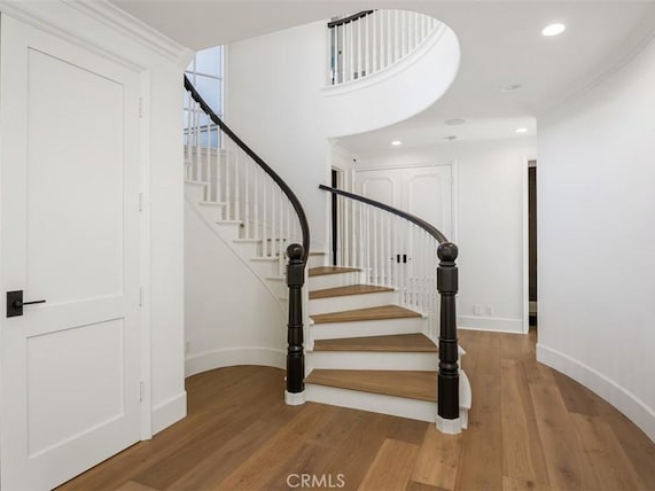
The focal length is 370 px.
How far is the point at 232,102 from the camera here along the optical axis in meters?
4.88

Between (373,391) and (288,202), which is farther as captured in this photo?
(288,202)

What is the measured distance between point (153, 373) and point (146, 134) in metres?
1.47

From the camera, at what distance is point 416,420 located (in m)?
2.49

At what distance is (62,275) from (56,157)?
586mm

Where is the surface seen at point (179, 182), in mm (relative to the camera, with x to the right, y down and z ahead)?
(-990, -420, 2560)

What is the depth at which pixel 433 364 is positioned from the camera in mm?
2843

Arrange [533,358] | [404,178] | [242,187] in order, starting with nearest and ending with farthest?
1. [533,358]
2. [242,187]
3. [404,178]

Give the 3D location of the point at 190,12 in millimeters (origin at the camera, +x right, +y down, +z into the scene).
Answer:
(-753, -1294, 2109)

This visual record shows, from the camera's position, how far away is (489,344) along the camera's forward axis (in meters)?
4.17

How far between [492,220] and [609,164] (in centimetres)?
217

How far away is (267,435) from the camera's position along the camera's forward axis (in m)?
2.35

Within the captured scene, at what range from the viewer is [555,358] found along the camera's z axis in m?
3.38

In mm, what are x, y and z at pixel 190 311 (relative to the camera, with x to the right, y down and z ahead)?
(-1238, 602, 3468)

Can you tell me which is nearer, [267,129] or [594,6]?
[594,6]

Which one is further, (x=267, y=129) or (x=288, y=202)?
(x=267, y=129)

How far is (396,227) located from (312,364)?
1539 mm

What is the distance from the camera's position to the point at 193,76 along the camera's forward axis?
472cm

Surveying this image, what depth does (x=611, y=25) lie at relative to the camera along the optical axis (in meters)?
2.10

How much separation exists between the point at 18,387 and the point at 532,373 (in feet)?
11.9

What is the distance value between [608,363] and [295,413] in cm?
235

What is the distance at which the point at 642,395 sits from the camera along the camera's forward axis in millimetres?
2312

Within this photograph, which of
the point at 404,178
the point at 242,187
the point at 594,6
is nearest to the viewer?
the point at 594,6
